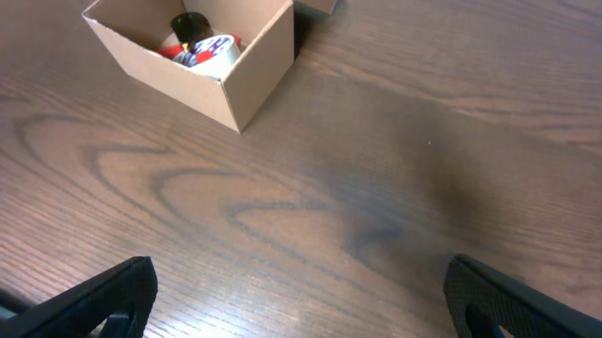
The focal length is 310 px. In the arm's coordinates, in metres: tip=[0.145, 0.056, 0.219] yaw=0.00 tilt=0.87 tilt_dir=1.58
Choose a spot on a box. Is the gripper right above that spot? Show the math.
Box: at (128, 23)
Spot straight below the gripper: (301, 300)
Gap right in the image ≈ -0.214 m
Gap up in the image ≈ 0.312 m
Image right, in the arm's axes = (cos(yaw), sin(yaw)) = (cos(0.00), sin(0.00)) = (1.000, 0.000)
Image up, in the arm's axes = (-sin(yaw), cos(yaw)) = (0.000, 1.000)
Move = gap right × image right + gap up × image up = -0.214 × (1.000, 0.000) + 0.312 × (0.000, 1.000) = (-0.214, 0.312) m
New position = tip + move = (0.145, 0.056) + (-0.214, 0.312) = (-0.069, 0.368) m
Length of the move = √((-0.214)² + 0.312²) = 0.378 m
Lined up (within 0.02 m)? 0.378 ≥ 0.02, so no
